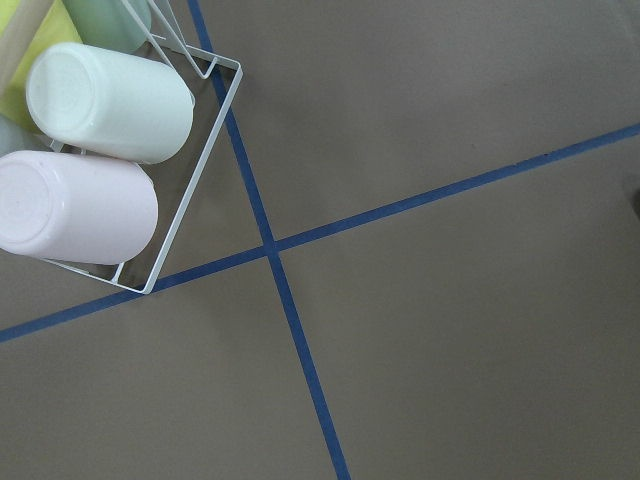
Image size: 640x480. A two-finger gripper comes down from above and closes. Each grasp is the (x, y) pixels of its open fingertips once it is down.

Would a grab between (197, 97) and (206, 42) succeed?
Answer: Yes

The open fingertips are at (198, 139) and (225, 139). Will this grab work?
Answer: Yes

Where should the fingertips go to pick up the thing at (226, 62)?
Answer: [[201, 126], [232, 128]]

